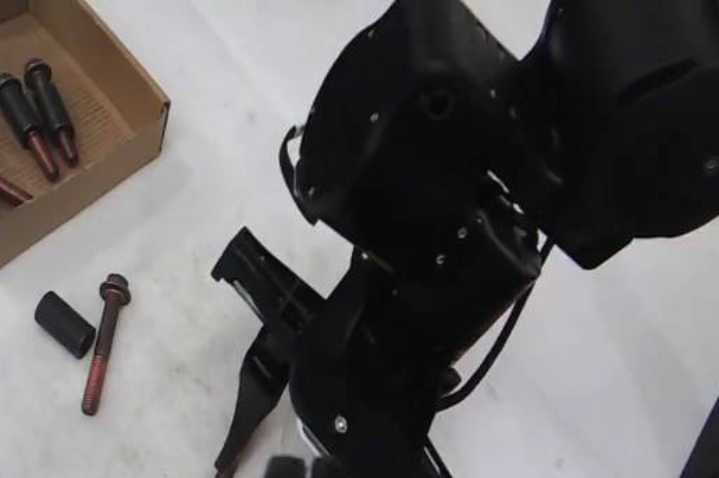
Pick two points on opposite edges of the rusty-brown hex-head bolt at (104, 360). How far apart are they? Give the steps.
True span ≈ 7.6 cm
Edges: (96, 412), (118, 276)
Span in the image = √((118 - 96)² + (412 - 276)²) = 138 px
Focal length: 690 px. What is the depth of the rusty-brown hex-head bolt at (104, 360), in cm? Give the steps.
Depth = focal length × true span / span in the image = 690 × 7.6 / 138 = 38.0 cm
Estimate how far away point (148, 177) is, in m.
0.434
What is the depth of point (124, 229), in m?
0.413
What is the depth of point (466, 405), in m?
0.425
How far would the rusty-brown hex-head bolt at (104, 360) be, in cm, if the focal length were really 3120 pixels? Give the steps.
Depth = focal length × true span / span in the image = 3120 × 7.6 / 138 = 171.8 cm
